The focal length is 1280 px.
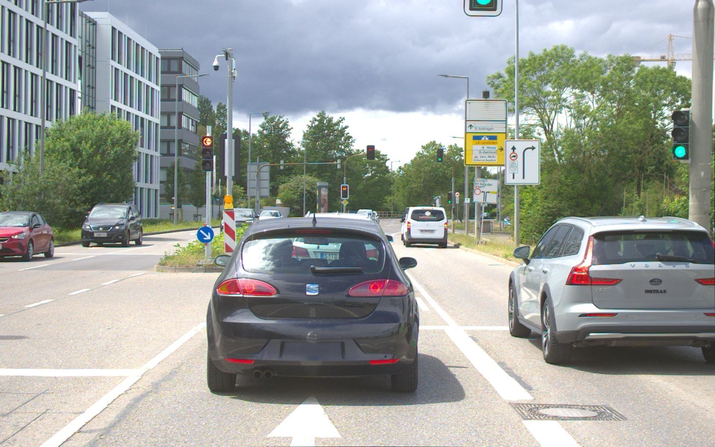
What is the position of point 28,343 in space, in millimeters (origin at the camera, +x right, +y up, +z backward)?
(-3683, -1392, -14372)

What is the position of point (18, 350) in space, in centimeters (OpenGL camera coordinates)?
(-359, -140, -1363)

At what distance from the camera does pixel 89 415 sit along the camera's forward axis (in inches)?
373

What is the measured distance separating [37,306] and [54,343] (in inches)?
211

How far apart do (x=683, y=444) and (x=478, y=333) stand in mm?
7734

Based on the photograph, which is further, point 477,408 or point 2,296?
point 2,296

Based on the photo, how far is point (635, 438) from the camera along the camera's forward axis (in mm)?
8637

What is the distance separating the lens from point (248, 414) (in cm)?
951

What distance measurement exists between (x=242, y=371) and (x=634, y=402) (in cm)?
316

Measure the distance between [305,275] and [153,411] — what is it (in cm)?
156

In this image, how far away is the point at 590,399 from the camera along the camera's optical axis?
33.6ft

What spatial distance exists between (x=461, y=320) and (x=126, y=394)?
8.23m

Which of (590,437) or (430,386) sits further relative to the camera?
(430,386)

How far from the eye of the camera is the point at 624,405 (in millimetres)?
10144

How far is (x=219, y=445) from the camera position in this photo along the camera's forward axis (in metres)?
8.19

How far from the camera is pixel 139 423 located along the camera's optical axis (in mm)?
9016

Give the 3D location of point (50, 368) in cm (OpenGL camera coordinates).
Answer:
(-292, -142, -1221)

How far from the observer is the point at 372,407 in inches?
390

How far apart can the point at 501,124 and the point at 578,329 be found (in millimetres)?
55650

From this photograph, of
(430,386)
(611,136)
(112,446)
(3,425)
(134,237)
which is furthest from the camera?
(611,136)

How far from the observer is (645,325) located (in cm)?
1165

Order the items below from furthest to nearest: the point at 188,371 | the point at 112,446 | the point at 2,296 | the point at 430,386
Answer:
the point at 2,296 → the point at 188,371 → the point at 430,386 → the point at 112,446

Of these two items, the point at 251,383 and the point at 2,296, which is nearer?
the point at 251,383
